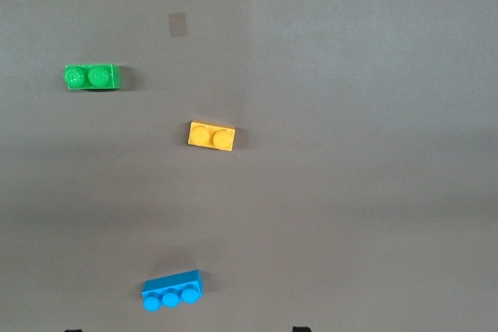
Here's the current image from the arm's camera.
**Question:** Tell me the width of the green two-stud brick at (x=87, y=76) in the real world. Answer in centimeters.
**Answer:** Maybe 3.1 centimeters.

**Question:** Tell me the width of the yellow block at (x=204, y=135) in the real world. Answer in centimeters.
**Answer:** Maybe 3.3 centimeters.

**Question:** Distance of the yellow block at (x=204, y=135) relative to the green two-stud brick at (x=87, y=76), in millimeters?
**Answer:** Approximately 171 millimeters.

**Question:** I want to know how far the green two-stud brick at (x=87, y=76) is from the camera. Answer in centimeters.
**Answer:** 45.8 centimeters from the camera.

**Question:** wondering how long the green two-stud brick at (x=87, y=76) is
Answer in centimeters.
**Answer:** 7.1 centimeters end to end.

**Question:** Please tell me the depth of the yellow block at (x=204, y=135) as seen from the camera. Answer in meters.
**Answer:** Approximately 0.484 meters.

